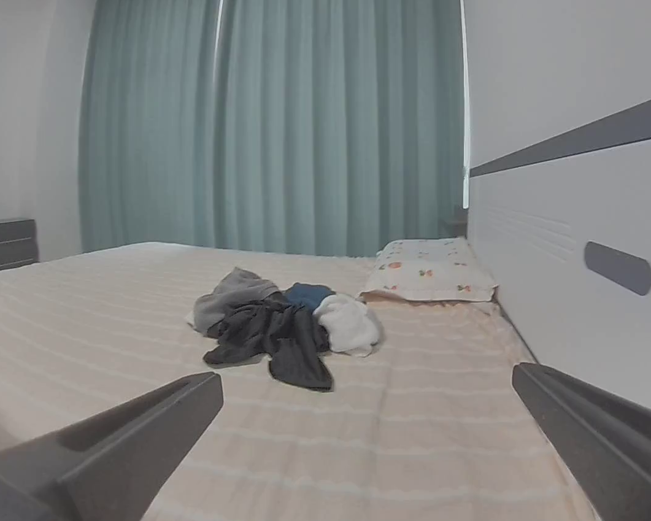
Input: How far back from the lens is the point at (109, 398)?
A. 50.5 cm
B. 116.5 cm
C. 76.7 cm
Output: A.
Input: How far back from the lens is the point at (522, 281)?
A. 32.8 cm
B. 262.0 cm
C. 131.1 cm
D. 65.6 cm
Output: D.
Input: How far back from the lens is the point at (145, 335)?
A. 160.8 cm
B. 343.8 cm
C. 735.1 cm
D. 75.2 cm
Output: D.
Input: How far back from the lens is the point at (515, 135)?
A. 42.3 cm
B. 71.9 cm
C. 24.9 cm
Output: B.
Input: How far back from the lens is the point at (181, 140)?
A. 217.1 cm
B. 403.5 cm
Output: A.
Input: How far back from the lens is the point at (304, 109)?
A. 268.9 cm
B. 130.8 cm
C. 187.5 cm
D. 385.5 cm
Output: C.
